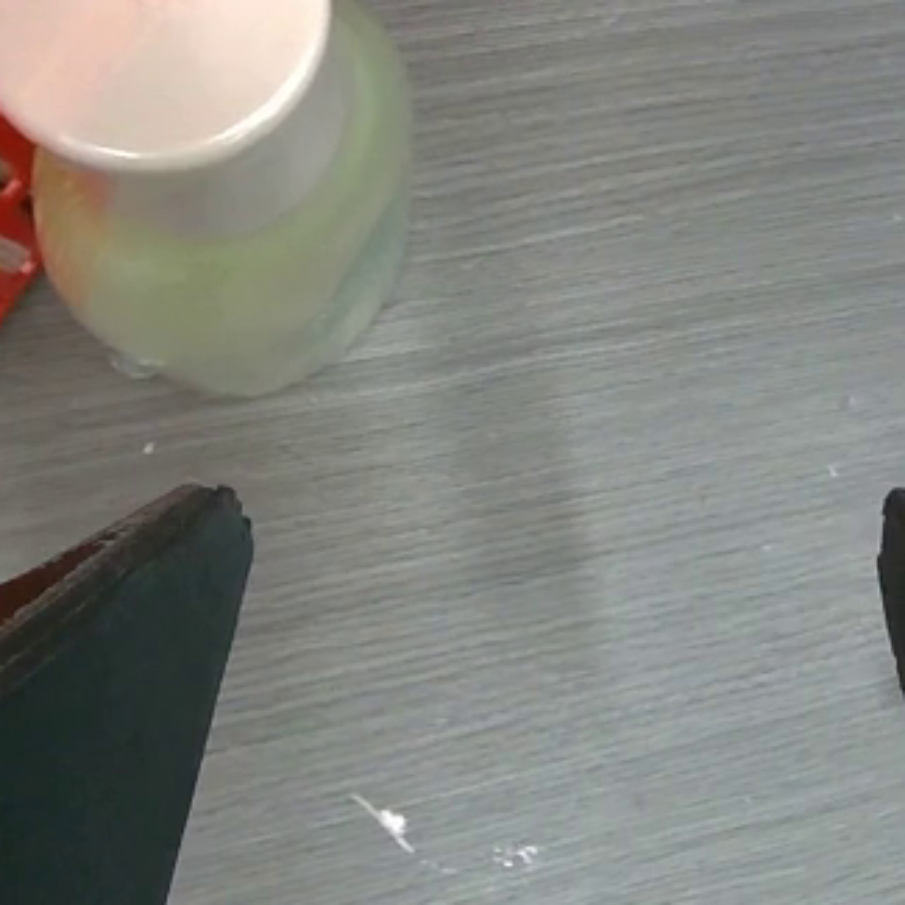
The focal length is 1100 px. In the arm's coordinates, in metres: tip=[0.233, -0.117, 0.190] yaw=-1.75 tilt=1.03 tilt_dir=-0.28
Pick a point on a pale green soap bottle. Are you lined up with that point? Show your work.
Pale green soap bottle: pixel (151, 18)
Spot straight below the gripper: (466, 527)
Gap right in the image: about -0.055 m
Gap up in the image: about 0.063 m
Image right, in the arm's axes = (cos(yaw), sin(yaw)) = (cos(-1.75), sin(-1.75)) = (-0.178, -0.984)
Image up, in the arm's axes = (-sin(yaw), cos(yaw)) = (0.984, -0.178)
Move = gap right * image right + gap up * image up = -0.055 * (-0.178, -0.984) + 0.063 * (0.984, -0.178) = (0.072, 0.043) m
Target = tip + move = (0.233, -0.117) + (0.072, 0.043) = (0.305, -0.074) m
Length of the move = sqrt(0.072^2 + 0.043^2) = 0.084 m
Lined up (within 0.02 m)? 0.084 >= 0.02, so no
